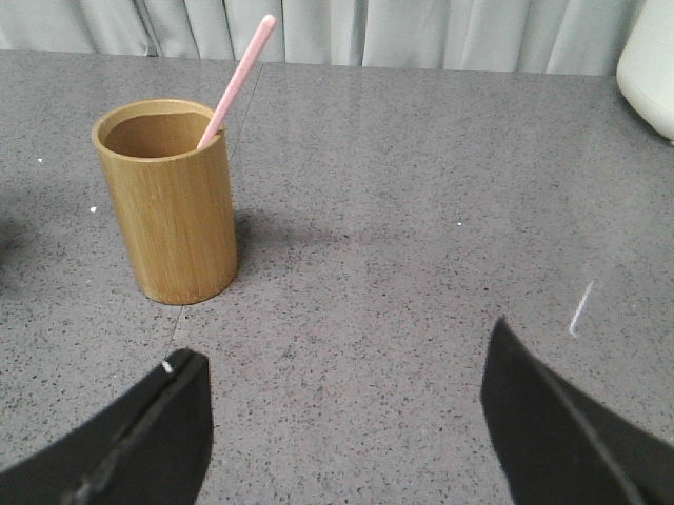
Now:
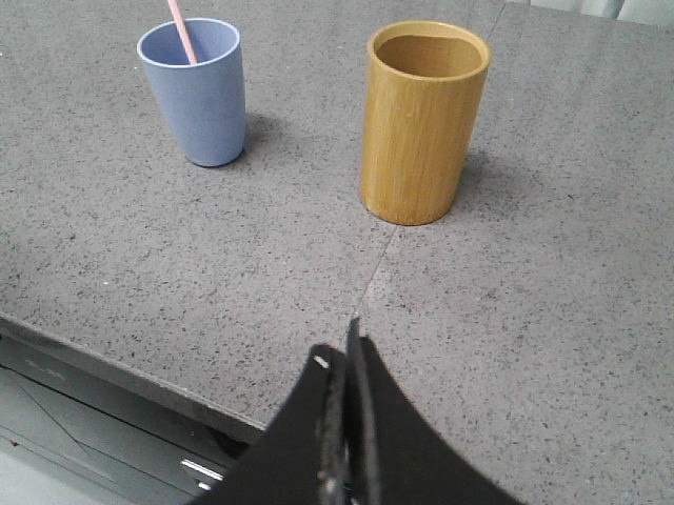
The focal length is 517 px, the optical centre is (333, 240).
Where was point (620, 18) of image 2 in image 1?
[364, 64]
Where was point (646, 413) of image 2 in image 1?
[441, 429]
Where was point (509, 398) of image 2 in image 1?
[317, 458]
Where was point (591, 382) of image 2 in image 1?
[390, 414]
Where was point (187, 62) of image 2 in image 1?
out of view
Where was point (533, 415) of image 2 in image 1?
[342, 467]
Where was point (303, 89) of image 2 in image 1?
[61, 181]
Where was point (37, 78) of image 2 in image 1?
out of view
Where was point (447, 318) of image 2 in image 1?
[246, 392]
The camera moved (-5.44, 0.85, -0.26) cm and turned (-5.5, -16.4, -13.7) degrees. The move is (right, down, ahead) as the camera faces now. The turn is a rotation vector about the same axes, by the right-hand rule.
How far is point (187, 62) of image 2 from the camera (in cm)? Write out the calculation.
Match in image 1: out of view, so can't triangulate
Depth ~ 45.2 cm
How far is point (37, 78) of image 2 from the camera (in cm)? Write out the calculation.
Match in image 1: out of view, so can't triangulate
Depth ~ 57.1 cm
